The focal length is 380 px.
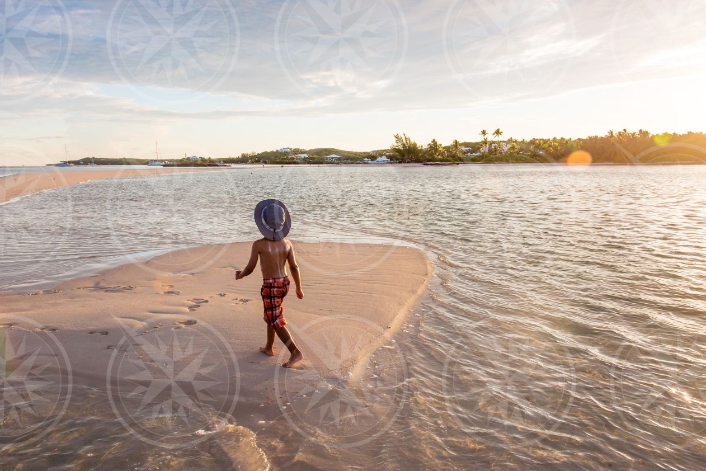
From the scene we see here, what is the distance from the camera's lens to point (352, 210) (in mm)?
22835

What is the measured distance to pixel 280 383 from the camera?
4578 mm

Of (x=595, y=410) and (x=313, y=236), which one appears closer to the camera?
(x=595, y=410)

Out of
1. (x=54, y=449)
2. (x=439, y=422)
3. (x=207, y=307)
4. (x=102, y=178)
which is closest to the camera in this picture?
(x=54, y=449)

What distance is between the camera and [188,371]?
468 cm

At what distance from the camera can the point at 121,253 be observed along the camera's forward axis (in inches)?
434

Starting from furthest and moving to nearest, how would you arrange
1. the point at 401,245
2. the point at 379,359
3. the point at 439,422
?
the point at 401,245 → the point at 379,359 → the point at 439,422

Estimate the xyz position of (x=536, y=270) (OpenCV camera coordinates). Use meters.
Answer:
(4.76, 0.91, 10.09)

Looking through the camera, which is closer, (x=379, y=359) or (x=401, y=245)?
(x=379, y=359)

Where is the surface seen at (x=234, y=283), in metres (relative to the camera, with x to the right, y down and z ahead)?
(-2.53, 1.02, 8.08)

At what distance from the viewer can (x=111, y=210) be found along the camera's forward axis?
21887mm

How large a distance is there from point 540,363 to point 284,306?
4.12 m

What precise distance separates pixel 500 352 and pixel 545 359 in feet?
1.91

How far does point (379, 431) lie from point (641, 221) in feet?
64.4

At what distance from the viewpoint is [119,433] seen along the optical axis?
3.54 metres

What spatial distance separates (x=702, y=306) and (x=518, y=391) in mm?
5609

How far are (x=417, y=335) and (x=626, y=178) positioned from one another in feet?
214

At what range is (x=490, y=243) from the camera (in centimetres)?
1367

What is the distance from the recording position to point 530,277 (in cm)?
945

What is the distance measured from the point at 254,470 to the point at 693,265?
1230cm

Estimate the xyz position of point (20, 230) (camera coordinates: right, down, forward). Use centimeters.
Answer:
(-1298, -18, 1451)

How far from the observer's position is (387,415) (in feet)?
13.6

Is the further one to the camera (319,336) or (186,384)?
(319,336)
